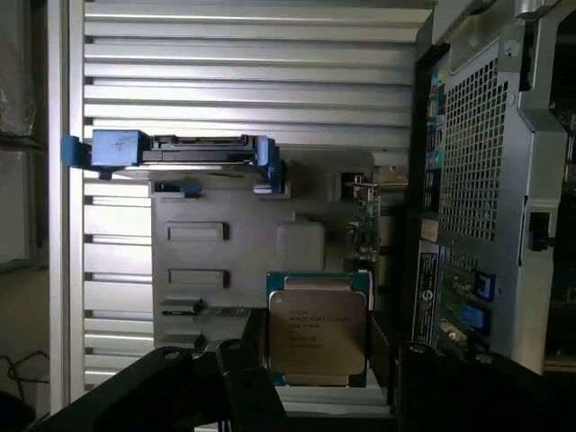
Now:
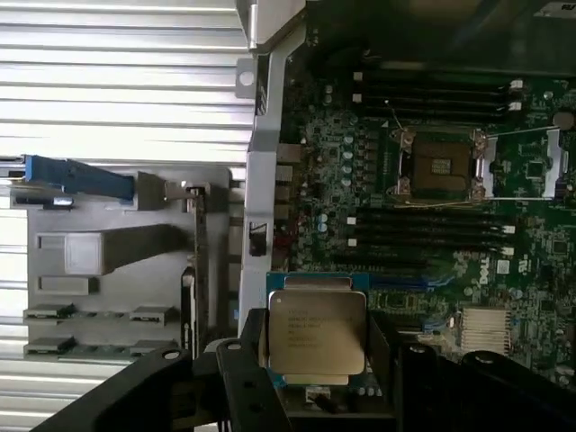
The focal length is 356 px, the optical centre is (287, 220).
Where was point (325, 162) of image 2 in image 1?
hidden
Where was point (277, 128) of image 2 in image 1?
[546, 107]
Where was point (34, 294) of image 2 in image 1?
[162, 289]
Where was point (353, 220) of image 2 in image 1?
hidden
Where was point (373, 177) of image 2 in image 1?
hidden
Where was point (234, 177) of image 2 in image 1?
[375, 163]
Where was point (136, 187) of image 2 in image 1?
[288, 174]
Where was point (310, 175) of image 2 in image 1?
hidden
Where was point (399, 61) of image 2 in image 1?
out of view
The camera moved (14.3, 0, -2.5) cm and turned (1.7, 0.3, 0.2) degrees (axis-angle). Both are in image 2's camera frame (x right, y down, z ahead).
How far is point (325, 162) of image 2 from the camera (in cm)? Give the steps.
Match in image 1: hidden, so can't triangulate
Depth ≈ 35.0 cm
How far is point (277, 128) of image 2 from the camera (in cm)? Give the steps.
Match in image 1: (546, 107)
Lens distortion: small
Without the rotation = (546, 107) rotated by (-1.7, -0.3, -0.2) degrees = (541, 118)
Parallax in x = 541 - 277 = 264 px
Pixels from centre = 541 - 287 = 254 px
Depth = (focal length × move right - pixels from centre × move ahead) / parallax = (356 × 14.3 - 254 × (-2.5)) / 264 = (5090.8 - (-635)) / 264 = 5725.8 / 264 = 21.7 cm
